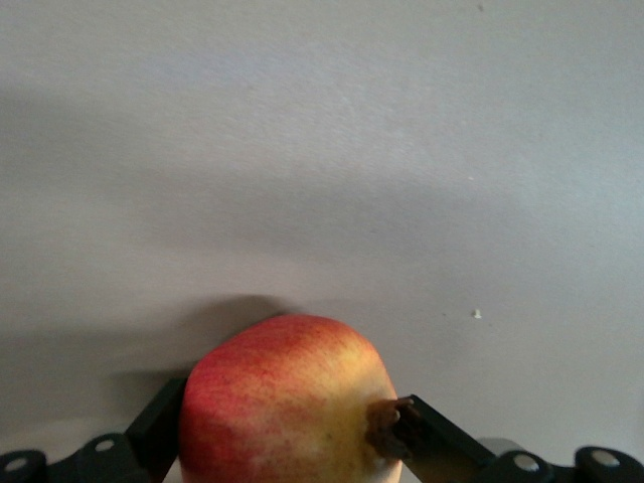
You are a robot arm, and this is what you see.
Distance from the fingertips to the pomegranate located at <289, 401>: 0.048m.
